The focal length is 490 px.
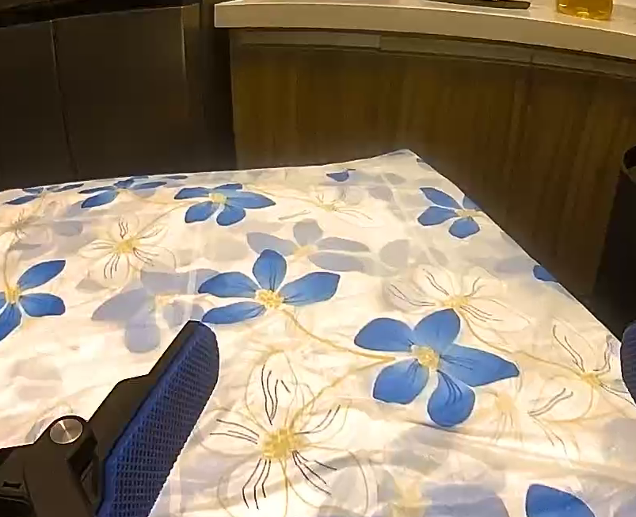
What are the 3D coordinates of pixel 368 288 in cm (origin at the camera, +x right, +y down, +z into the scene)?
(3.7, 2.2, 35.8)

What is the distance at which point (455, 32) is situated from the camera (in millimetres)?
795

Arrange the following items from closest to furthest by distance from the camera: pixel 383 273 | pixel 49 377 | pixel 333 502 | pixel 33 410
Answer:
pixel 333 502
pixel 33 410
pixel 49 377
pixel 383 273

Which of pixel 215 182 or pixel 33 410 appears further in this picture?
pixel 215 182

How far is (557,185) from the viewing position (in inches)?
35.85

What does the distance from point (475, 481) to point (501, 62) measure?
0.81 m

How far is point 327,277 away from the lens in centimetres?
36.6

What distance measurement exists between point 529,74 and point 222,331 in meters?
0.78

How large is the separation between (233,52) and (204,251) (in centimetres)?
69.4

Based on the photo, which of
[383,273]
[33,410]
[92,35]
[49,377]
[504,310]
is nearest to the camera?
[33,410]

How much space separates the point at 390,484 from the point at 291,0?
0.93 metres

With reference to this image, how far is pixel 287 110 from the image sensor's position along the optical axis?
3.239ft

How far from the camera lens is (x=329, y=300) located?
1.123ft

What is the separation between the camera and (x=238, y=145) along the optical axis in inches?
41.93

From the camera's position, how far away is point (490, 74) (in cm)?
83.3

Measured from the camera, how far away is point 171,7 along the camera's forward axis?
79.5cm

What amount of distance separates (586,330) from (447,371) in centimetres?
12.0

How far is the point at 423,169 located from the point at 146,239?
0.33m

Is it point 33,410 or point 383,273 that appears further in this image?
point 383,273

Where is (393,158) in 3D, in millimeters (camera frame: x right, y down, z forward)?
(94, -126, 604)

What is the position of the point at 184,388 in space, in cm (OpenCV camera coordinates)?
(-2.9, 2.8, 10.0)

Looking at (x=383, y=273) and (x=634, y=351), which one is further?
(x=383, y=273)

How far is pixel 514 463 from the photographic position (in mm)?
229
